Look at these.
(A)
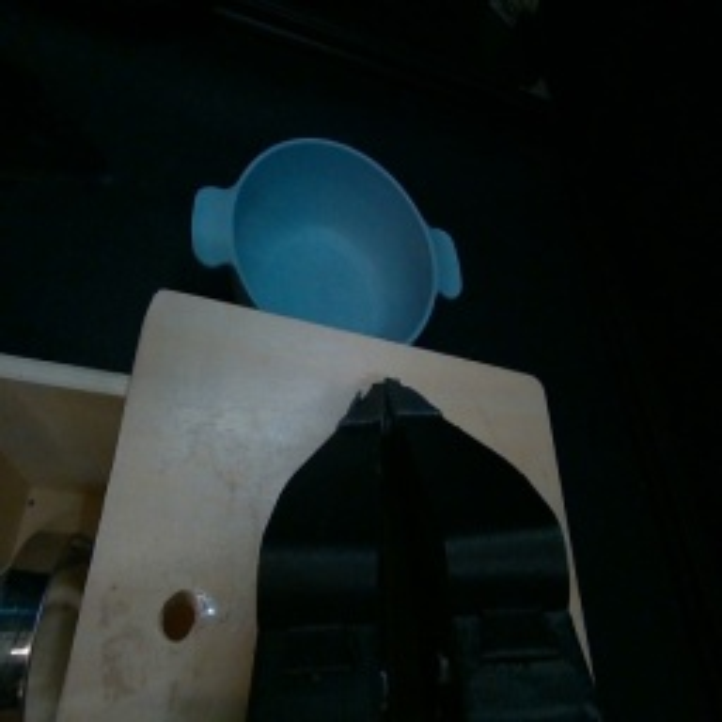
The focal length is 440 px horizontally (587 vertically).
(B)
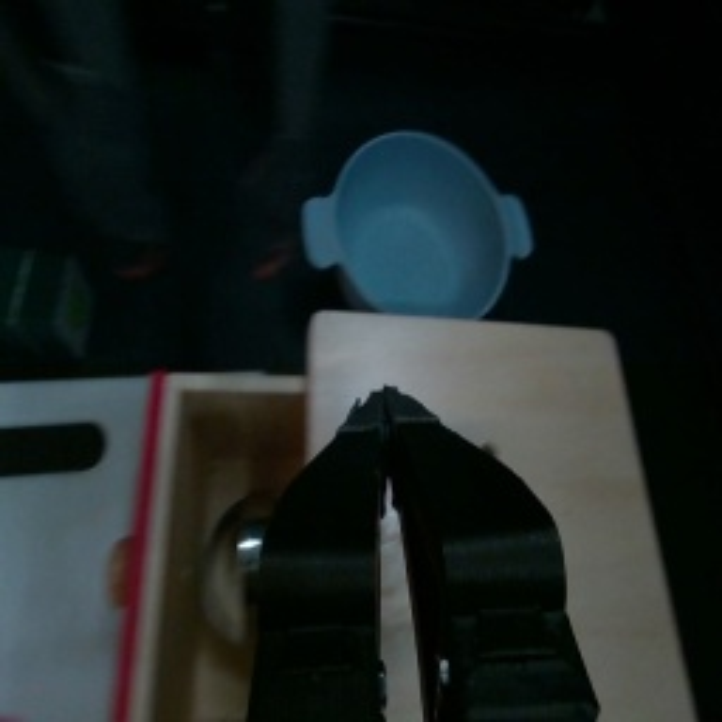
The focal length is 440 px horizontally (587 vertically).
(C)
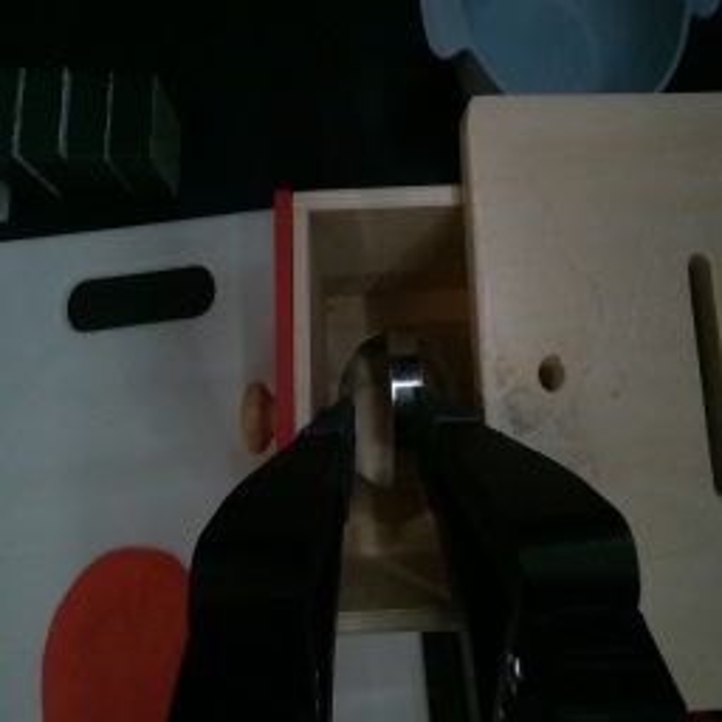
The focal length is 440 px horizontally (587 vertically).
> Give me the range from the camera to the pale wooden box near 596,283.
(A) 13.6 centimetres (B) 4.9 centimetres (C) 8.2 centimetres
(A) 13.6 centimetres
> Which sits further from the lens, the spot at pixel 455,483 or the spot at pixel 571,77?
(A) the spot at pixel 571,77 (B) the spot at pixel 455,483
(A) the spot at pixel 571,77
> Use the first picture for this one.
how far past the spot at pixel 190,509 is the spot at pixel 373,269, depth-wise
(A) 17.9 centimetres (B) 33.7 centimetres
(A) 17.9 centimetres
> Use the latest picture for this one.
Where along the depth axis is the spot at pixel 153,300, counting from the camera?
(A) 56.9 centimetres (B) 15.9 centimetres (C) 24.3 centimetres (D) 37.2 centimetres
(C) 24.3 centimetres
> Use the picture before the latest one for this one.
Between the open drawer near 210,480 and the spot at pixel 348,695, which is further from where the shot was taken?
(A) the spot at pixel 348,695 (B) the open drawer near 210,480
(B) the open drawer near 210,480
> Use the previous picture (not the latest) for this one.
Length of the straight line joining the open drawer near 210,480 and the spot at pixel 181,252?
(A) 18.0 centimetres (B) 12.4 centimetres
(B) 12.4 centimetres
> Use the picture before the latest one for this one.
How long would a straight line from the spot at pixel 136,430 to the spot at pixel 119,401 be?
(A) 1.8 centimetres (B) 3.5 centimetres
(A) 1.8 centimetres
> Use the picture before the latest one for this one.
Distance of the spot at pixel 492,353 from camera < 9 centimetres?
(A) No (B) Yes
(A) No
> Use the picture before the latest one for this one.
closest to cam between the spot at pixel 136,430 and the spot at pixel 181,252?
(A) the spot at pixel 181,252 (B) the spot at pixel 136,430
(B) the spot at pixel 136,430
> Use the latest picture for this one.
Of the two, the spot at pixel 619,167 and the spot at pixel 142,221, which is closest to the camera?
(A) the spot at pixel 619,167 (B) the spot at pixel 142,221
(A) the spot at pixel 619,167
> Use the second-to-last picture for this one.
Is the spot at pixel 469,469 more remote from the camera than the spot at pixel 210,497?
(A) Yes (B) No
(B) No
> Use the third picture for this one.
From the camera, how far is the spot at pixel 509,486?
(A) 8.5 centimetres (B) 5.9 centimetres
(A) 8.5 centimetres
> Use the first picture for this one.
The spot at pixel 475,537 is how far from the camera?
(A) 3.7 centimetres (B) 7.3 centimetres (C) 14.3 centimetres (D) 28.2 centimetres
(B) 7.3 centimetres
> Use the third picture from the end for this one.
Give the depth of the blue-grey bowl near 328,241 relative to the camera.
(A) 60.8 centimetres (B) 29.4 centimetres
(B) 29.4 centimetres
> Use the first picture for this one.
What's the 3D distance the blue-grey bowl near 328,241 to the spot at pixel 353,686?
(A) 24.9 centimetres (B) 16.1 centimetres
(A) 24.9 centimetres
